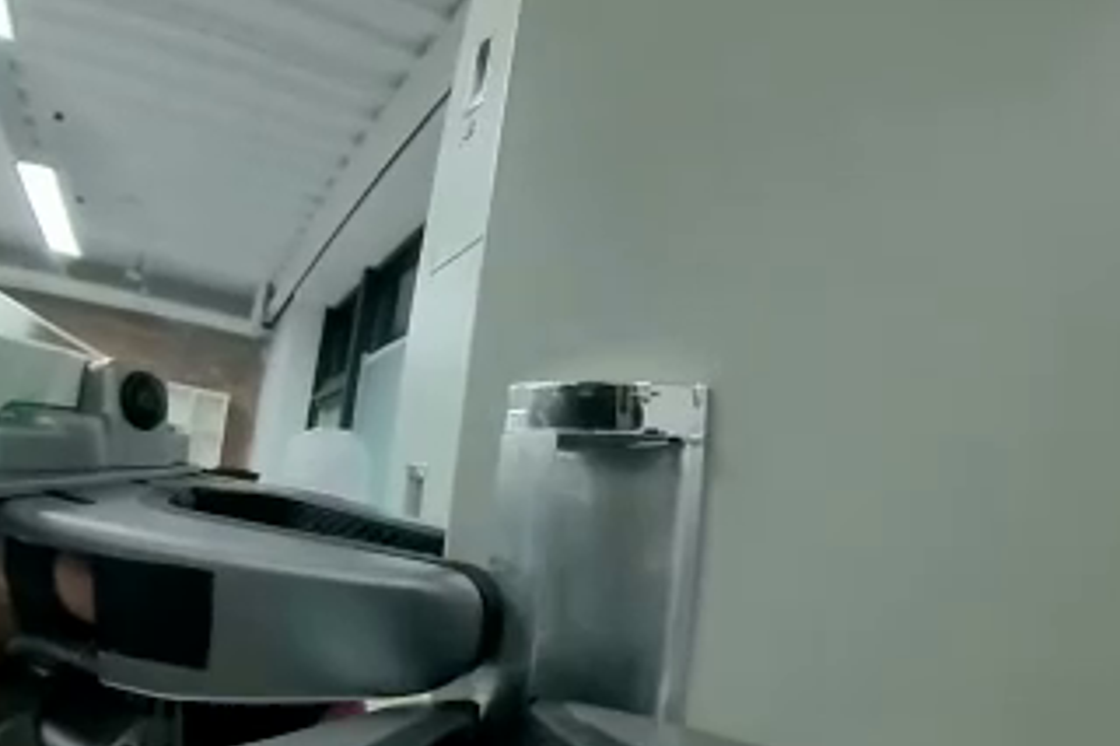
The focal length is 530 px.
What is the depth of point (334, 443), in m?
1.546
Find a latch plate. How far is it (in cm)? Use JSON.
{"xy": [600, 541], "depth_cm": 11.0}
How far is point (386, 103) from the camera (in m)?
2.206
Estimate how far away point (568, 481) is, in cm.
11.4
